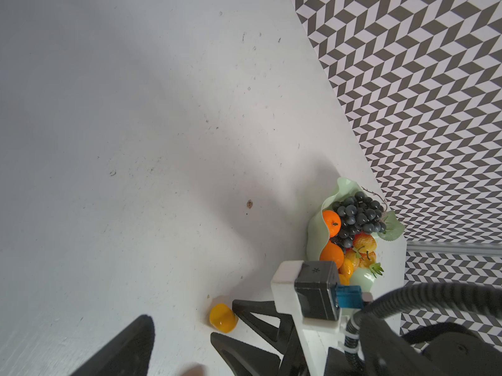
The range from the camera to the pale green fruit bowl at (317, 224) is 33.4cm.
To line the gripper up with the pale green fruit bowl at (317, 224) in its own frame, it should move 11.5cm right and 9.6cm down.
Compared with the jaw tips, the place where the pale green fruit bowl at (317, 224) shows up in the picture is higher.
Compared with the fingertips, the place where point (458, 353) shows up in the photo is lower.
